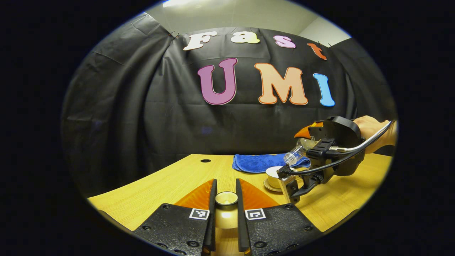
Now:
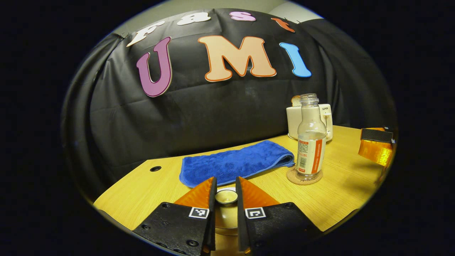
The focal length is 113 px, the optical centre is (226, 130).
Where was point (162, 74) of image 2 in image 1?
[226, 89]
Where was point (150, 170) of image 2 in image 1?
[201, 161]
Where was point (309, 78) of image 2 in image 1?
[332, 107]
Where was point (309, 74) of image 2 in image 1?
[333, 103]
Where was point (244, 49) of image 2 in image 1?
[287, 80]
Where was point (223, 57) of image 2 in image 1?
[272, 84]
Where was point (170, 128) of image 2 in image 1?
[223, 132]
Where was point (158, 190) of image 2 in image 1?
[217, 175]
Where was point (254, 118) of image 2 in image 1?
[286, 135]
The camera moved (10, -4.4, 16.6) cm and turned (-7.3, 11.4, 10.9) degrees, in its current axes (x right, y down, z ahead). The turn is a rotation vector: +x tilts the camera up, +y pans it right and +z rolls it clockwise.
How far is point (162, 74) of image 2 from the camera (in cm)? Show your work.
Same point in image 1: (226, 89)
Lens distortion: too large to triangulate
Depth ≈ 36.0 cm
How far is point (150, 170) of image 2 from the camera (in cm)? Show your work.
Same point in image 1: (201, 161)
Lens distortion: too large to triangulate
Depth ≈ 35.6 cm
